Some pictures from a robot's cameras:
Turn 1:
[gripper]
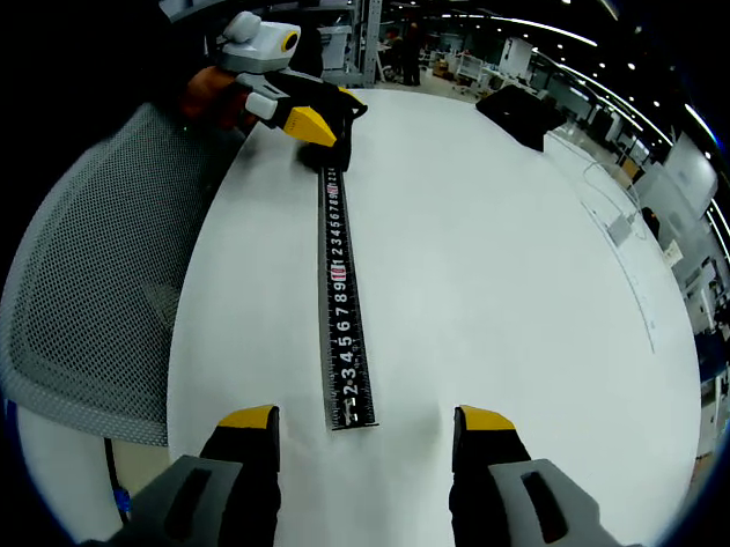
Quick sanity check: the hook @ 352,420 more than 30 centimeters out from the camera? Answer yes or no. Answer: no
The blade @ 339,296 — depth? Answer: 16.4 centimeters
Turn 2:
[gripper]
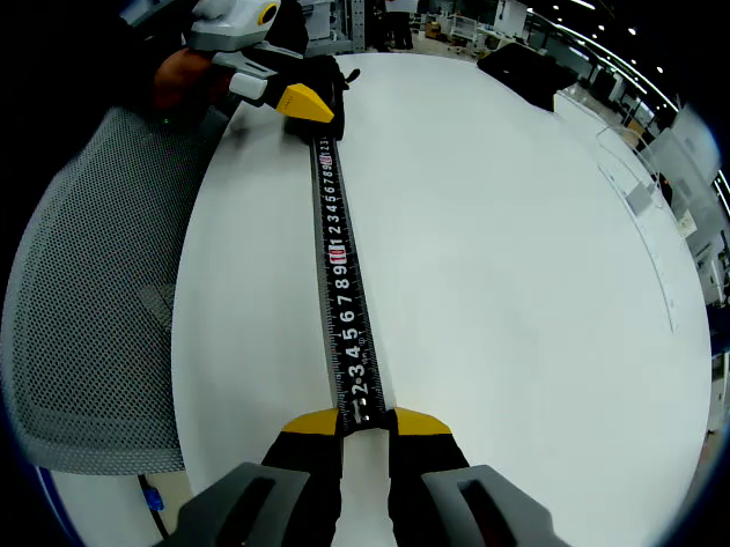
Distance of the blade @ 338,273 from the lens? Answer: 14.0 centimeters
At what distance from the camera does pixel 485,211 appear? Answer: 18.0 centimeters
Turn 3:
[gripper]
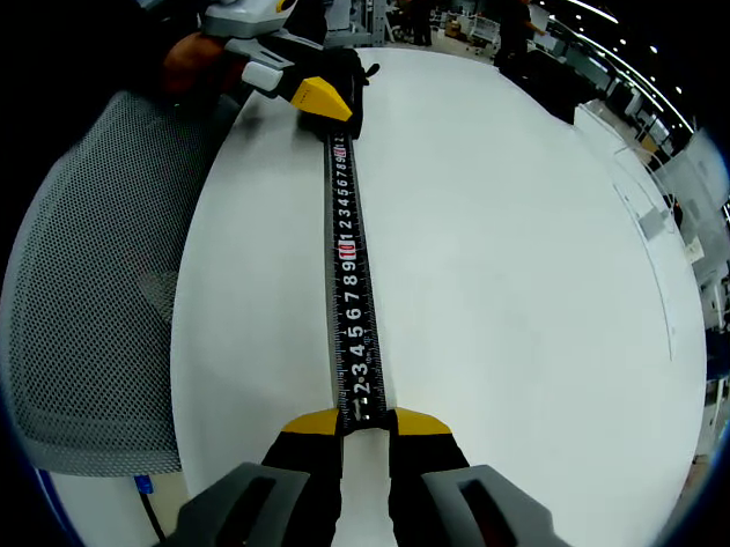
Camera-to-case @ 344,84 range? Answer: 16.6 centimeters
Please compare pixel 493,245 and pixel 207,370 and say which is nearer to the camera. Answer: pixel 207,370
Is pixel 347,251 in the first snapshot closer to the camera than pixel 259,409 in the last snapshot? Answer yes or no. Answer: no
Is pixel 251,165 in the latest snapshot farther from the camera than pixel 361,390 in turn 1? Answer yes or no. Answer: yes
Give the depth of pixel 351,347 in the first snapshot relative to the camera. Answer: 14.4 centimeters
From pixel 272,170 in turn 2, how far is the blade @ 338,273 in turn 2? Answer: 13.5 centimeters
